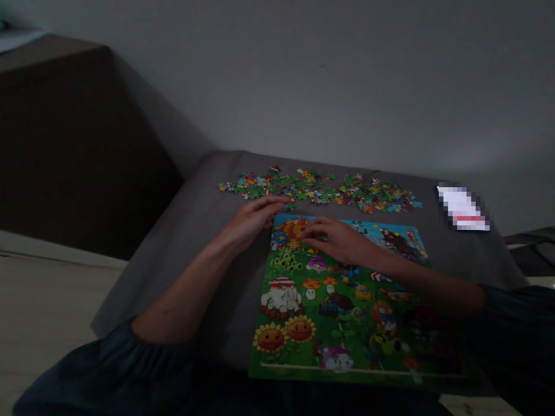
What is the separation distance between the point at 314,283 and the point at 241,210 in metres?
0.20

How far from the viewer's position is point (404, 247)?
0.35m

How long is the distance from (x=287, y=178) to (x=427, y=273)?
333 millimetres

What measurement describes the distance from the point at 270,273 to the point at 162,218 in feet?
0.79

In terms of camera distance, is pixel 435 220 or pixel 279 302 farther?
pixel 435 220

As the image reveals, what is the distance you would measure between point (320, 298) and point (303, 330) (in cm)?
5.8

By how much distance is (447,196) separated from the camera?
465mm

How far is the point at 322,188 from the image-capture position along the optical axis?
428mm

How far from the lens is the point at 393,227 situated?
38.2cm

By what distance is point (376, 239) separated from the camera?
1.172ft

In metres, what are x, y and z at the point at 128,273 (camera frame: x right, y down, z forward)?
(-0.225, 0.132, 0.289)

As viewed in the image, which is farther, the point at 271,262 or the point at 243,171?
the point at 243,171

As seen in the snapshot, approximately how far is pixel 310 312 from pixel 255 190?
1.003 ft

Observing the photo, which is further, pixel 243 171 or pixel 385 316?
pixel 243 171

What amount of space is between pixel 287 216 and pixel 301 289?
0.564 ft

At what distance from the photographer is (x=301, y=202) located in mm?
400

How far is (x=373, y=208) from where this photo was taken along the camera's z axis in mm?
405

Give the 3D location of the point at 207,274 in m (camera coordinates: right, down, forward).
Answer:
(-0.087, 0.111, 0.234)

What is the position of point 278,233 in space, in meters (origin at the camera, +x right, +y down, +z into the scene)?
(0.002, 0.064, 0.351)

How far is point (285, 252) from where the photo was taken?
12.77 inches

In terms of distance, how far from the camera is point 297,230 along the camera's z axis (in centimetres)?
35.5
